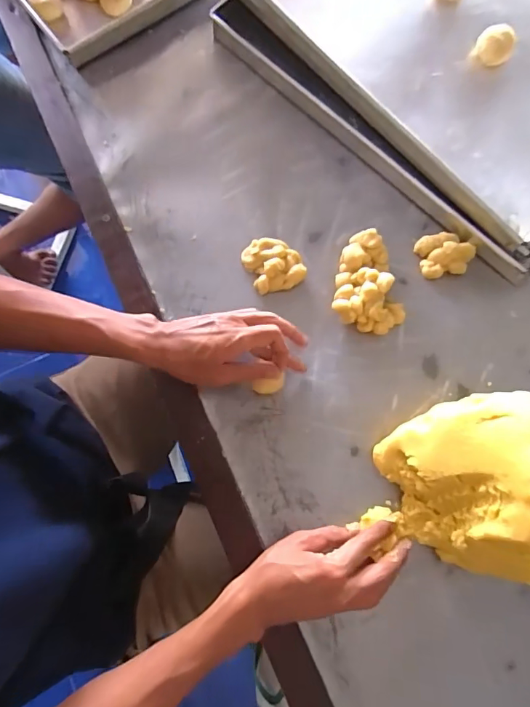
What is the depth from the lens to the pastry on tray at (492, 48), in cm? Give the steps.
Opposite edges: (508, 24), (481, 65)
Real size across the line of sight ≈ 5.8 cm
Apparent size = √((508 - 481)² + (65 - 24)²) = 49 px
Focal length ≈ 450 px
Distance from the camera = focal length × real size / apparent size = 450 × 5.8 / 49 = 53.3 cm
